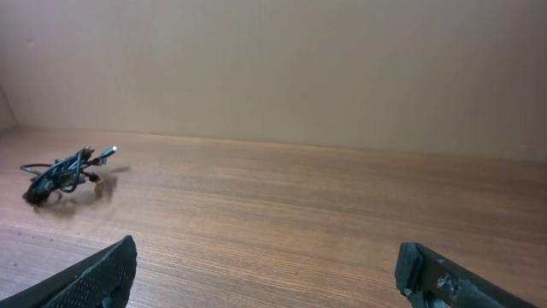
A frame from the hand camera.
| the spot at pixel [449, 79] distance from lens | 52cm |
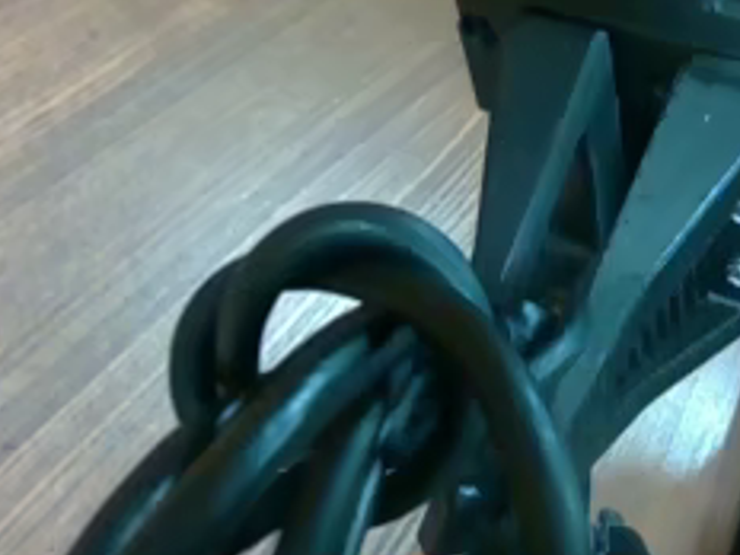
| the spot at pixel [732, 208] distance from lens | 17cm |
